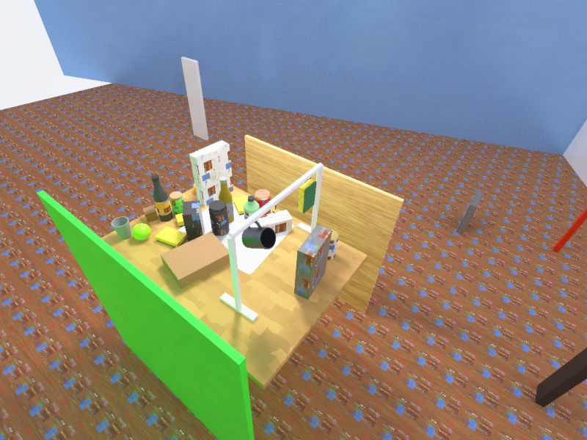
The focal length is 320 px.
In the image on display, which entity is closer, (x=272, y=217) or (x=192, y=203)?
(x=192, y=203)

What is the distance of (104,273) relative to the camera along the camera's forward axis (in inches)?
43.74

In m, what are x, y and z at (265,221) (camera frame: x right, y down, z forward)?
(-0.122, 0.005, 1.411)

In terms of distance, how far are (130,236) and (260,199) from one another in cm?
59.0

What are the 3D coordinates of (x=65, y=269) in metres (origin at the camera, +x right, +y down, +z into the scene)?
(-1.572, 0.342, 2.187)

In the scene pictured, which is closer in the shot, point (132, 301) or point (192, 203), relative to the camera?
point (132, 301)

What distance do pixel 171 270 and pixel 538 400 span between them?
6.365ft

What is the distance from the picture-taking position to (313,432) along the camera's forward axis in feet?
4.99

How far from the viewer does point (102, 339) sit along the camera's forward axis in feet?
5.96

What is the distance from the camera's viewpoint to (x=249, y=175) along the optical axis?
2.03m

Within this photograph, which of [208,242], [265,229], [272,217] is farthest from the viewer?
[272,217]

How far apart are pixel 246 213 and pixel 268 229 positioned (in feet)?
1.39

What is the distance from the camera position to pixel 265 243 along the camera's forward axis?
1041 mm

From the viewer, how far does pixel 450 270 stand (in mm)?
2350

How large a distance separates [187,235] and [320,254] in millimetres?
600

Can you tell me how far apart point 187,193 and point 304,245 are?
0.86 metres

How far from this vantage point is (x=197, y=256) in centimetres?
125.2

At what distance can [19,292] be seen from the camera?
2.03 m

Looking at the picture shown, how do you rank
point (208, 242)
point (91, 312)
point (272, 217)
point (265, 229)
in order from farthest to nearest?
point (91, 312)
point (272, 217)
point (208, 242)
point (265, 229)

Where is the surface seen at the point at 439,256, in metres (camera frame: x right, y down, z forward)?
(1.133, 0.281, 2.454)

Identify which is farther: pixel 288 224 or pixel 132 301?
pixel 288 224

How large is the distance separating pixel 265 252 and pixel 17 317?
168.0cm

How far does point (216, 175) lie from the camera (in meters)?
1.54
